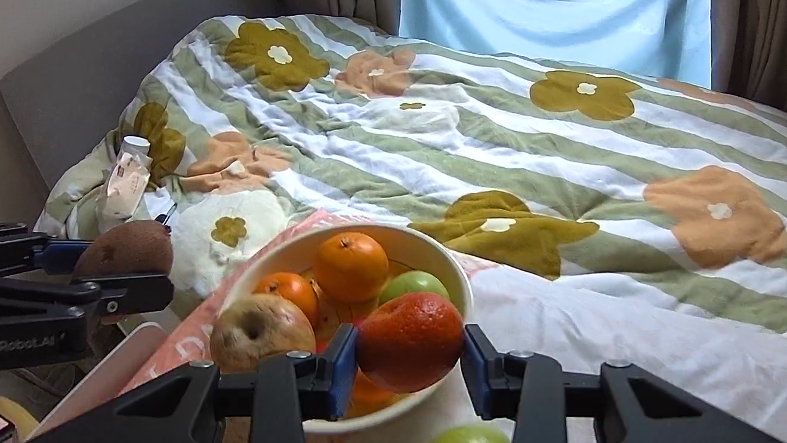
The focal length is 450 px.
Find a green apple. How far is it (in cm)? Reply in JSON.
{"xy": [411, 280], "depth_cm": 31.3}
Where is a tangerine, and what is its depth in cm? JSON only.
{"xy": [411, 340], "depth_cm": 12.9}
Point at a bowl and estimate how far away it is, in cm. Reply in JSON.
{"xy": [408, 248], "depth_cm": 38.5}
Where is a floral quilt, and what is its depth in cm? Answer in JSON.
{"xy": [670, 194], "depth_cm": 69.9}
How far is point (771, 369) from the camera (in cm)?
25.2
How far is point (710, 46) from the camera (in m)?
1.10
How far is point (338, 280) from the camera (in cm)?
34.5
